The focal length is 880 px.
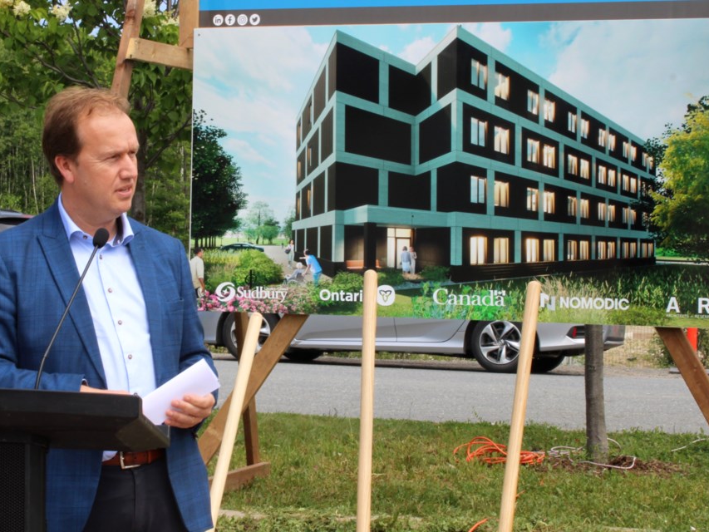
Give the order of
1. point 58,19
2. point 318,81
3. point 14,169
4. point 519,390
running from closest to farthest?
point 519,390, point 318,81, point 58,19, point 14,169

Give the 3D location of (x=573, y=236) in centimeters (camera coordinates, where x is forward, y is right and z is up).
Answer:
(425, 105, 14)

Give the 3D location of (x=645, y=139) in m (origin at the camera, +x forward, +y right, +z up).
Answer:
(4.07, 1.33, 0.58)

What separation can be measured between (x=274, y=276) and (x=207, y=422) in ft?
9.23

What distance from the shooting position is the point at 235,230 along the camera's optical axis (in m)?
4.45

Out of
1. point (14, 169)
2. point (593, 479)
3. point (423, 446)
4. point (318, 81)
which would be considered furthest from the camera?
point (14, 169)

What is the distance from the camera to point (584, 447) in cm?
612

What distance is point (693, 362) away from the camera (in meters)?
3.87

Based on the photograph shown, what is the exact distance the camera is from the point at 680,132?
4.05m

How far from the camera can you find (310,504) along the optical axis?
15.5 feet

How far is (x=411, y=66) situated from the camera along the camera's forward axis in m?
4.16

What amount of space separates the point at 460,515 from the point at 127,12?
10.4 feet

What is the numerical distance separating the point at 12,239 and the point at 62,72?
625 centimetres

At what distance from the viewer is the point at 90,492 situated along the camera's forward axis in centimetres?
207

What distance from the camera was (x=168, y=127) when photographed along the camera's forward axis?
7778mm

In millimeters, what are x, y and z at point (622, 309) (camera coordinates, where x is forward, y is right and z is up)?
(3911, 1185, -193)

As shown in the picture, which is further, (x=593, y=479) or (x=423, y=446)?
(x=423, y=446)

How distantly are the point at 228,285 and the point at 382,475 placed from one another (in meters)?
1.80

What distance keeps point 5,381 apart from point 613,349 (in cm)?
1525

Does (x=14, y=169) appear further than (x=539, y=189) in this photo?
Yes

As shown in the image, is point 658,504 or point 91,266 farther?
point 658,504

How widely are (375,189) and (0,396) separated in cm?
278

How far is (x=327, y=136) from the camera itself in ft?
14.0
